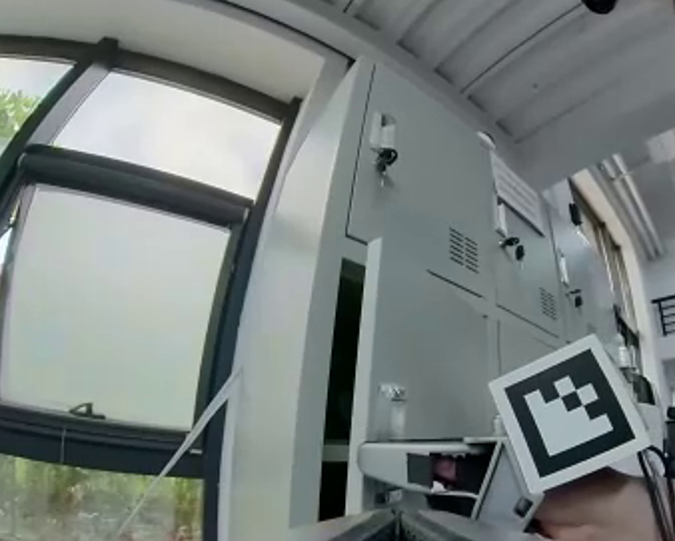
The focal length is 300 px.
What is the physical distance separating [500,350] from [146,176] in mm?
1168

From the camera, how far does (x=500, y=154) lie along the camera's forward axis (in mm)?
1599

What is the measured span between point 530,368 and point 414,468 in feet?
0.322

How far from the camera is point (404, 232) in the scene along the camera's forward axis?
417 mm

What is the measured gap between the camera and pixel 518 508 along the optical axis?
0.319 feet

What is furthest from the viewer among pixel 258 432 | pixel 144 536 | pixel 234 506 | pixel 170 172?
pixel 170 172

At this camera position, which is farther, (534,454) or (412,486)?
(412,486)

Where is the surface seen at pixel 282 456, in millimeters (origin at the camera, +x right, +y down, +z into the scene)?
(-61, 179, 260)

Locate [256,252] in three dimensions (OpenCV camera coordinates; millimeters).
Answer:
(-269, -65, 1039)

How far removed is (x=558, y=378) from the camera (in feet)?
0.392

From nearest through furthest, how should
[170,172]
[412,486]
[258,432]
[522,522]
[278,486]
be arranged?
[522,522] → [412,486] → [278,486] → [258,432] → [170,172]

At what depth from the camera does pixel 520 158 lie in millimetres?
1702

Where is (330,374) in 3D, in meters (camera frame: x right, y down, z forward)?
(-0.009, 0.109, 0.308)

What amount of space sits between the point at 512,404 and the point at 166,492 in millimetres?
1037

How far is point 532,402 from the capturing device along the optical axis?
121 mm

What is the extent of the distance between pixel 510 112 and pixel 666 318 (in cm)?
591.3

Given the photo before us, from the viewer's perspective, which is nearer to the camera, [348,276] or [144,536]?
[348,276]

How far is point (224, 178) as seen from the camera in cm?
120.1

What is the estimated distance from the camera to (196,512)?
0.712 metres

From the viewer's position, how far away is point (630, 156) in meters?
3.572

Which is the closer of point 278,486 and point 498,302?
point 278,486

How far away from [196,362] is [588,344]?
3.324 feet

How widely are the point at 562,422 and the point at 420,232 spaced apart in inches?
13.77
